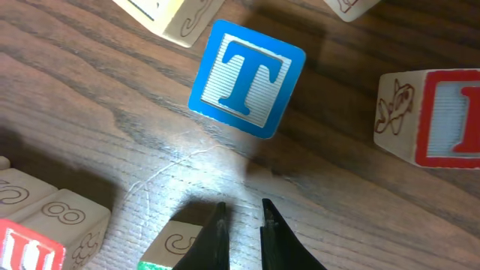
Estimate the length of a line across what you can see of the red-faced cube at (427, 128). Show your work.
Physical size ≈ 2.9 cm
Opposite edges: (427, 70), (427, 166)
Size in pixels = 166 - 70 = 96 px
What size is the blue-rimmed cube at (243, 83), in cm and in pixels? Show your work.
Physical size ≈ 2.9 cm
Opposite edges: (228, 124), (262, 34)
Size in pixels = sqrt((262 - 228)^2 + (124 - 34)^2) = 96 px
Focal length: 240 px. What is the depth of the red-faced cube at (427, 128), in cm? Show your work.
Distance from the camera = focal length * physical size / size in pixels = 240 * 2.9 / 96 = 7.2 cm
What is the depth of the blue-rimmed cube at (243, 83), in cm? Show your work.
Distance from the camera = focal length * physical size / size in pixels = 240 * 2.9 / 96 = 7.2 cm
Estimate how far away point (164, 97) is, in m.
0.11
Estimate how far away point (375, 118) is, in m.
0.10
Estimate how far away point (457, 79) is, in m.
0.07
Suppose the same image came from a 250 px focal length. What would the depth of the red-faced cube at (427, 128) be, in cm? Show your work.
Distance from the camera = focal length * physical size / size in pixels = 250 * 2.9 / 96 = 7.6 cm
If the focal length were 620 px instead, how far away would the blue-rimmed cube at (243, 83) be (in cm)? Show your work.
Distance from the camera = focal length * physical size / size in pixels = 620 * 2.9 / 96 = 18.7 cm
